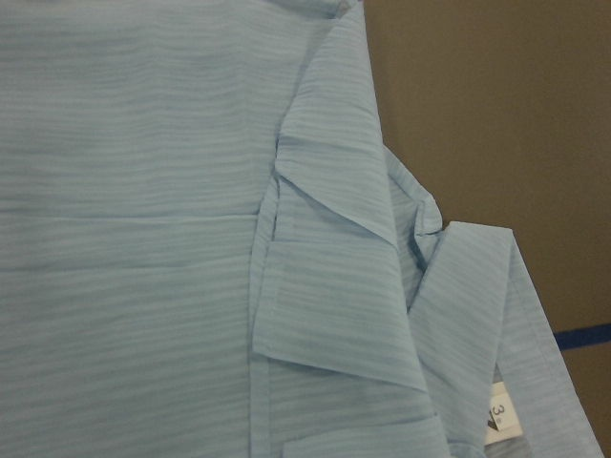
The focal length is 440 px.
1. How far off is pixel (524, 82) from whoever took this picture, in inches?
That's 12.1 inches.
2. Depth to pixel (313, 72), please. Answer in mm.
It's roughly 274 millimetres from the lens.
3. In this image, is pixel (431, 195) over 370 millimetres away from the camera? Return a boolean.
False
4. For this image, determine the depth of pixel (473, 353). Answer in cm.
That's 22.4 centimetres.
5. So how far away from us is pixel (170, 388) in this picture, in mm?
Roughly 192 millimetres from the viewpoint.
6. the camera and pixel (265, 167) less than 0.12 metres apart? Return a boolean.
False
